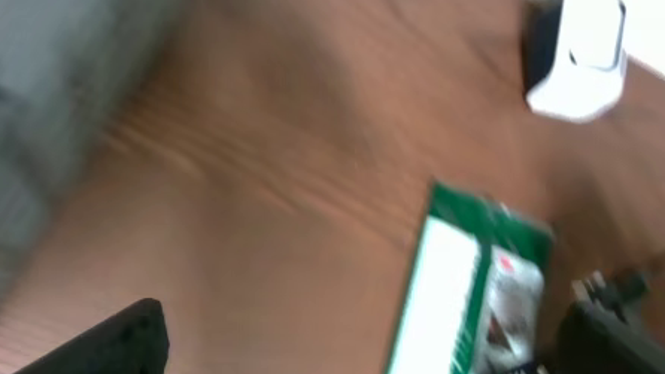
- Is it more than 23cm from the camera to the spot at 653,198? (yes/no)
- Yes.
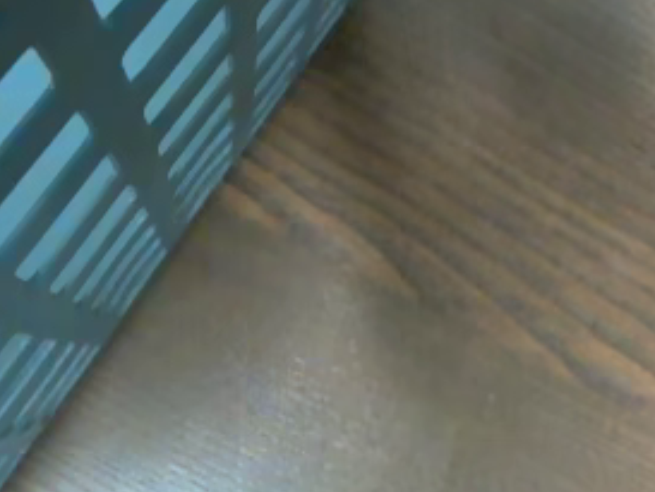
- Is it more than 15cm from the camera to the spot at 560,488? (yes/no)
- Yes.
